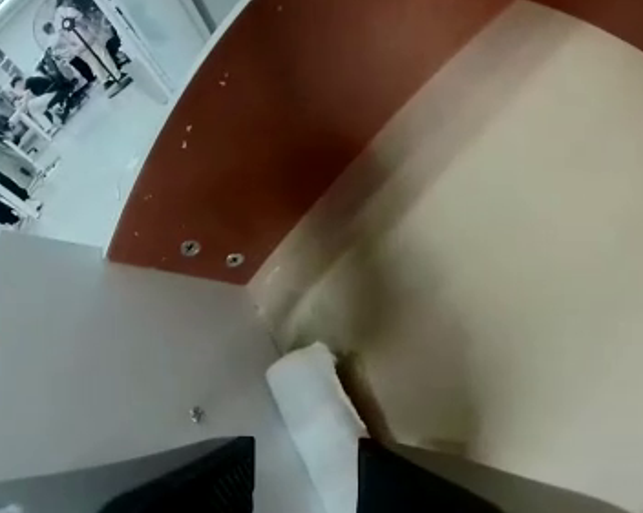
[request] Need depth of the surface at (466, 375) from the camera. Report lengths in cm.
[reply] 10.0 cm
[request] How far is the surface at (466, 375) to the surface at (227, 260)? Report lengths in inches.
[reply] 5.5 in
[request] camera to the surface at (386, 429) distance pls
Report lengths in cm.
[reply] 11.4 cm
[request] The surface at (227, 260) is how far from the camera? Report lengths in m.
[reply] 0.160 m
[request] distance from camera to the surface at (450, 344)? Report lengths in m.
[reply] 0.108 m
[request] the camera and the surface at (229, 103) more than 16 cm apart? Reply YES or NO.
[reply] NO
